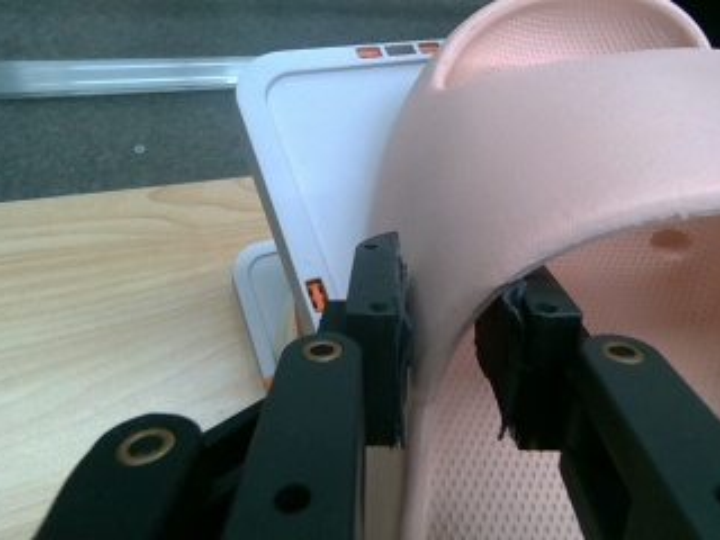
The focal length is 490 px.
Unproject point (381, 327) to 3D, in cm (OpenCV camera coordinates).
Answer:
(0.4, 0.9, 7.9)

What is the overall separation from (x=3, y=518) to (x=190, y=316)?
0.13 m

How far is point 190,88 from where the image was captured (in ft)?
3.78

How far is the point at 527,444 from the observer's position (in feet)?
0.28

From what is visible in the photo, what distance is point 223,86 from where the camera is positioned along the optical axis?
1.18 m

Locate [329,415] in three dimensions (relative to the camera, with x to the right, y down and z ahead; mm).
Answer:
(-4, 18, 61)

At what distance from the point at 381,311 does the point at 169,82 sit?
122.8 centimetres

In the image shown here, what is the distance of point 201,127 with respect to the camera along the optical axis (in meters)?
1.12

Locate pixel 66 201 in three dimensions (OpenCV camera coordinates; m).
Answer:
(-0.180, -0.042, 0.312)

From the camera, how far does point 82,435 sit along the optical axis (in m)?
0.27

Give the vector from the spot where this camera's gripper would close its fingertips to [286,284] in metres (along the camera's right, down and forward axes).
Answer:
(-0.063, 0.007, 0.203)

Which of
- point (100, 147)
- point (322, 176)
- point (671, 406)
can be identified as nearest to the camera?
point (671, 406)

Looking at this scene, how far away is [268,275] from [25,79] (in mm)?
1065

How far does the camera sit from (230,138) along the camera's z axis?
112.5 centimetres

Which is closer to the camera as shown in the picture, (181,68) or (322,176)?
(322,176)

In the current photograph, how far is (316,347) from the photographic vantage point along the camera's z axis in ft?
0.25

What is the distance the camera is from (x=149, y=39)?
1.18 meters

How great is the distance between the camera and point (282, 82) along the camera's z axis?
0.20 m

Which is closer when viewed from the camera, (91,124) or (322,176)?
(322,176)

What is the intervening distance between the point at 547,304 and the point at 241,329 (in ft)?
0.82

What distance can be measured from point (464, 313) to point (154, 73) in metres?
1.25

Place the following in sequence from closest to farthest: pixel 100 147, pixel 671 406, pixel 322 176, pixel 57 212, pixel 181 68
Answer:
pixel 671 406 < pixel 322 176 < pixel 57 212 < pixel 100 147 < pixel 181 68

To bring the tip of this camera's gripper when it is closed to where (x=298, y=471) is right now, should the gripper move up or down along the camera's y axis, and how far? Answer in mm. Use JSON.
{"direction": "down", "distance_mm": 20}

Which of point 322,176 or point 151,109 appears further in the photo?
point 151,109

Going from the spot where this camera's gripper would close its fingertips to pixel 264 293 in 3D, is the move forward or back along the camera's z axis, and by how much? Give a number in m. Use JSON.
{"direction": "forward", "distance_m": 0.198}

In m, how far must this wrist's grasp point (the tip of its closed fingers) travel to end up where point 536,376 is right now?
0.04
